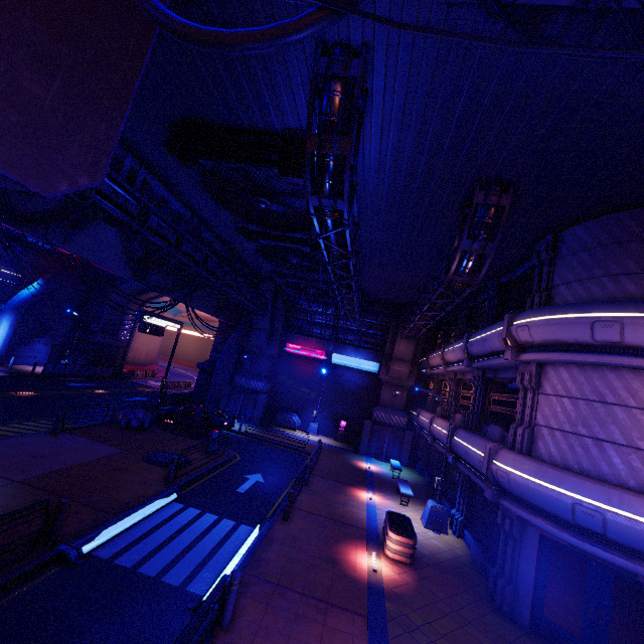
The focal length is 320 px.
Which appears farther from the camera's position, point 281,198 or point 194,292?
point 194,292

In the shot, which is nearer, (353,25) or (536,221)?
(353,25)

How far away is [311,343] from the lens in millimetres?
31391

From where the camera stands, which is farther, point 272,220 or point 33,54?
point 272,220

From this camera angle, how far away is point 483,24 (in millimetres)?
6016

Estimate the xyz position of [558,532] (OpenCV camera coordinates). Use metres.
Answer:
(6.13, 5.46, 8.34)

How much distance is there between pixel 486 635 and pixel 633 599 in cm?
367

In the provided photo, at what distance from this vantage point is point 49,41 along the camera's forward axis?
453cm

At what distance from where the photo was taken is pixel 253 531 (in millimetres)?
11266

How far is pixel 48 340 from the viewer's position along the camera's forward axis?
32.8 m

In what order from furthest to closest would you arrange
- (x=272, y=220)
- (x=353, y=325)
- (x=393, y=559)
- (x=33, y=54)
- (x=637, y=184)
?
1. (x=353, y=325)
2. (x=272, y=220)
3. (x=393, y=559)
4. (x=637, y=184)
5. (x=33, y=54)

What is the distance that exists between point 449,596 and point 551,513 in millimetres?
4245

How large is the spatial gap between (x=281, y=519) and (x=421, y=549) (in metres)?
5.56

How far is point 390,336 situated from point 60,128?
82.3ft

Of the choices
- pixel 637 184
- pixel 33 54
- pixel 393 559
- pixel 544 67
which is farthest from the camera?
pixel 393 559

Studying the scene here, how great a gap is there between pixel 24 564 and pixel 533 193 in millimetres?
16789

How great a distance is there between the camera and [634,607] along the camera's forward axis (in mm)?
7852

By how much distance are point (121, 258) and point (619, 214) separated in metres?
20.6

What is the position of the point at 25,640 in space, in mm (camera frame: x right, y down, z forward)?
(-5439, 5846, 5910)

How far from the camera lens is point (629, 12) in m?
5.37

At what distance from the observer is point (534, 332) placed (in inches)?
400

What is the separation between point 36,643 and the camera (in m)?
5.90

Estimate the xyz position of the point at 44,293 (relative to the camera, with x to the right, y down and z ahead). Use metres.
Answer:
(-26.77, -2.77, 31.09)
